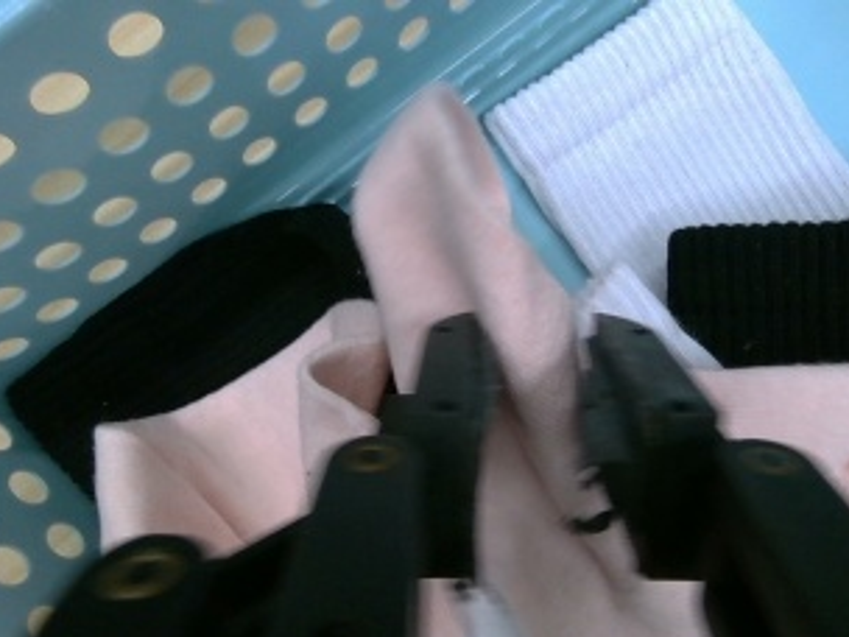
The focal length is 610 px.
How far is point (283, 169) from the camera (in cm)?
15.0
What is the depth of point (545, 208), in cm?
15.6
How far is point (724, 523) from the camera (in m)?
0.069
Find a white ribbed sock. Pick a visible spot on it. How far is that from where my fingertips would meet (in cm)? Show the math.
Where the fingertips would meet: at (537, 375), depth ≈ 11.4 cm
White ribbed sock: at (660, 138), depth ≈ 15.3 cm
Forward = object depth - fingertip depth = 15.3 - 11.4 = 3.9 cm
Right of the fingertips ≈ 3.5 cm
Down from the fingertips ≈ -5.7 cm
Total distance = sqrt(forward^2 + right^2 + down^2) = sqrt(3.9^2 + 3.5^2 + (-5.7)^2) = 7.7 cm
